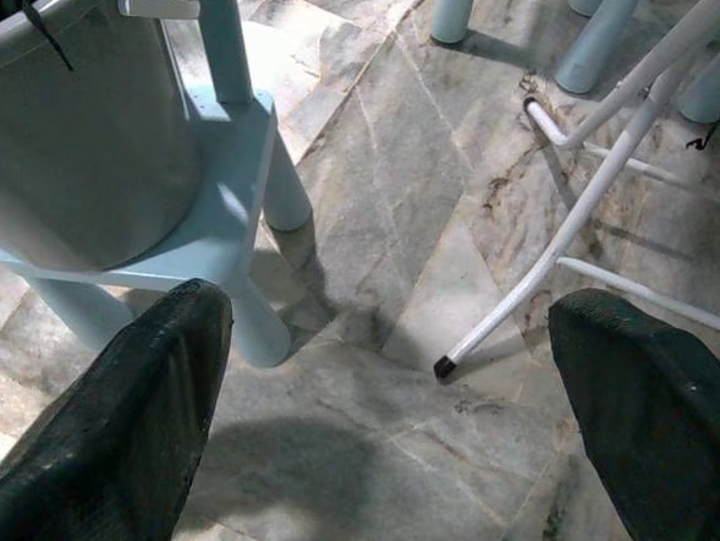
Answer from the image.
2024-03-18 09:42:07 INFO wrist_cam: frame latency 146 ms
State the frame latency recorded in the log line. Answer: The recorded frame latency is 146 ms.
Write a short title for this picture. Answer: Gripper Above a Sunlit Marbled Floor
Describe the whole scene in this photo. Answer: Two dark gripper fingers reach in from the bottom corners over a grey, marble-like floor lit by patches of sunlight. On the left, a large grey container sits on a pale blue piece of furniture with thick legs. On the right are white metal tubes with a dark end cap, and more pale blue legs stand along the top.
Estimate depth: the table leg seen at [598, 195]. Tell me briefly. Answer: It's about 62.7 cm away.
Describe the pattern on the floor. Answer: Grey marbling with darker veins
